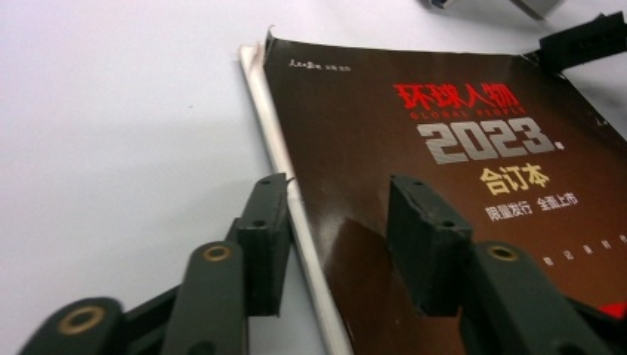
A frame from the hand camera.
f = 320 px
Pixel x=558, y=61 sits 210 mm from the camera.
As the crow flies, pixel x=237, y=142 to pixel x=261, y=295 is 73 mm.
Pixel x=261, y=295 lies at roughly 71 mm from the camera.
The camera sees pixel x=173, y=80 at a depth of 138 mm.
